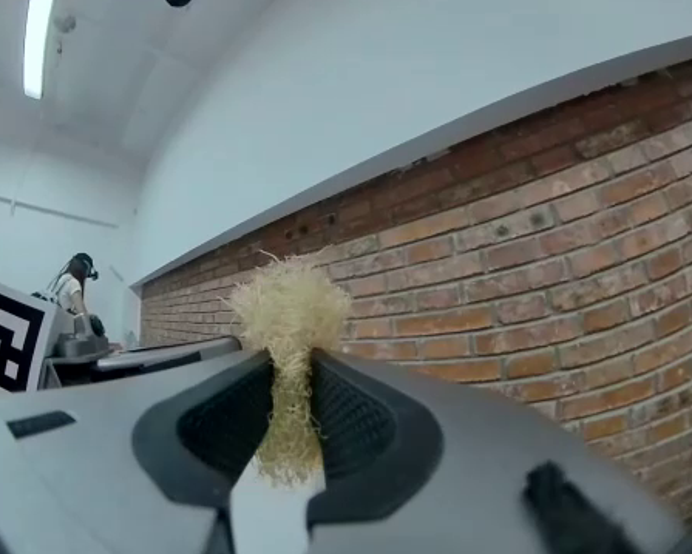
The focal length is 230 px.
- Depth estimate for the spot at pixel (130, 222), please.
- Close to 196.9 cm.
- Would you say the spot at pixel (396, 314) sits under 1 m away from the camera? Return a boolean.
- True
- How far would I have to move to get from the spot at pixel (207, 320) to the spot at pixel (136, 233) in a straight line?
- 180.5 cm or so.
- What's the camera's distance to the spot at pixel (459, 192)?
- Somewhere near 57.0 cm.
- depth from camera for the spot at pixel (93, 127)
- 133.2 cm from the camera.
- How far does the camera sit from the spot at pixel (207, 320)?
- Roughly 113.3 cm.
